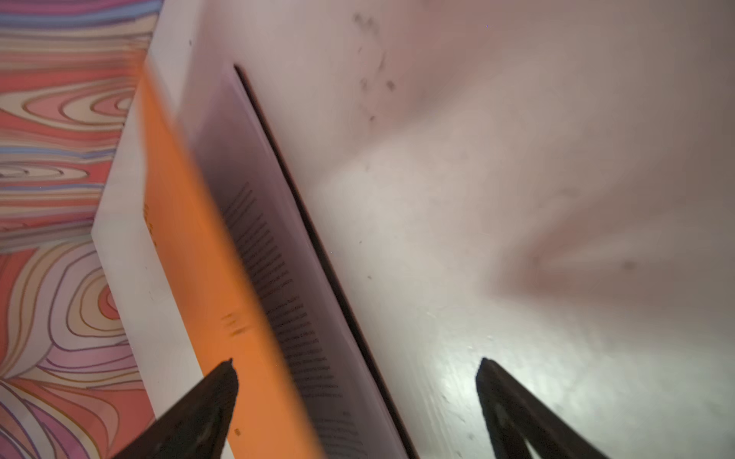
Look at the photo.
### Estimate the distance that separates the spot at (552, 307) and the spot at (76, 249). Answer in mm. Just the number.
941

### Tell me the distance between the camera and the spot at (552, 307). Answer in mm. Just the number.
102

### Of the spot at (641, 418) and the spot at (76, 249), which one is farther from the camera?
spot at (76, 249)

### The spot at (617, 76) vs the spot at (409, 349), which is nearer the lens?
spot at (617, 76)

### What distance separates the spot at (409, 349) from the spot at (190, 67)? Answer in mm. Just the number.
272

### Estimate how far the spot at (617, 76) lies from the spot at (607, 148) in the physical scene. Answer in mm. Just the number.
20

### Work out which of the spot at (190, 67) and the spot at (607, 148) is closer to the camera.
spot at (607, 148)

